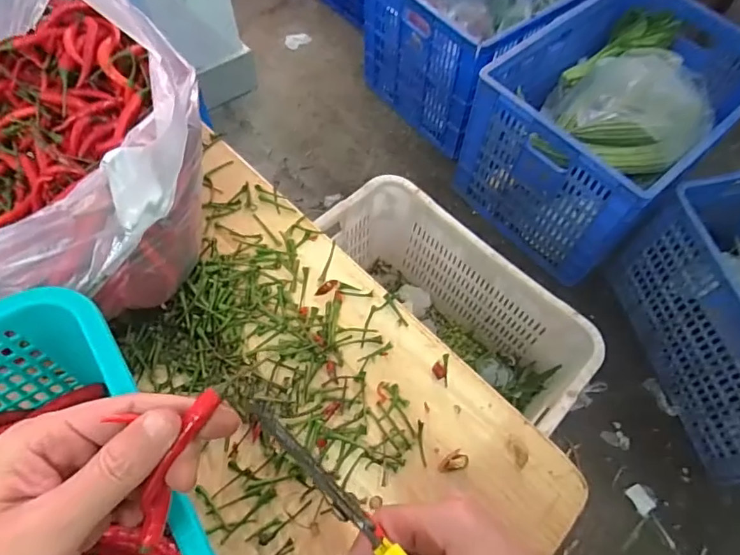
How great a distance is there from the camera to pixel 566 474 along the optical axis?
1.288 feet

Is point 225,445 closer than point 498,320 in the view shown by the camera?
Yes

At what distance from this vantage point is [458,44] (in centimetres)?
122.8

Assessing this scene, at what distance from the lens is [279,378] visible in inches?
16.67

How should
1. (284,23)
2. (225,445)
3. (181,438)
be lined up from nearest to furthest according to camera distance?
(181,438) → (225,445) → (284,23)

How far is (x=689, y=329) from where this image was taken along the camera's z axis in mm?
1105

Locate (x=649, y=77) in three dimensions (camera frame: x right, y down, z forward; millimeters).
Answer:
(696, -499, 1211)

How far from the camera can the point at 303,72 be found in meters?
1.711

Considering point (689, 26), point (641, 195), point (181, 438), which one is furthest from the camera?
point (689, 26)

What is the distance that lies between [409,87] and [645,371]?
1.036m

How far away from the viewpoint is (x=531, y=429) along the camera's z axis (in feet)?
1.349

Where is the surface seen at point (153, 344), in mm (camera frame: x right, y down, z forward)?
(-183, 57, 427)

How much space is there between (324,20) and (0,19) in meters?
1.653

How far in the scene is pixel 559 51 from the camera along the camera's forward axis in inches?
52.18

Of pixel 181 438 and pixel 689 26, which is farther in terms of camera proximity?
pixel 689 26

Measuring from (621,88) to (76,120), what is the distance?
121.8 centimetres

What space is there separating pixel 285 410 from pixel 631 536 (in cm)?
98.4

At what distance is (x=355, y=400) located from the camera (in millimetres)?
415

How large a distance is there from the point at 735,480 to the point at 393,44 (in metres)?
1.396

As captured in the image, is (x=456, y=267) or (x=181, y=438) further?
(x=456, y=267)

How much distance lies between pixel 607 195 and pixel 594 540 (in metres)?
0.733

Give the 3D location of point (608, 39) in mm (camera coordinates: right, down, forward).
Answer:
(696, -696, 1422)

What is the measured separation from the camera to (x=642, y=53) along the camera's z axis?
1350 millimetres
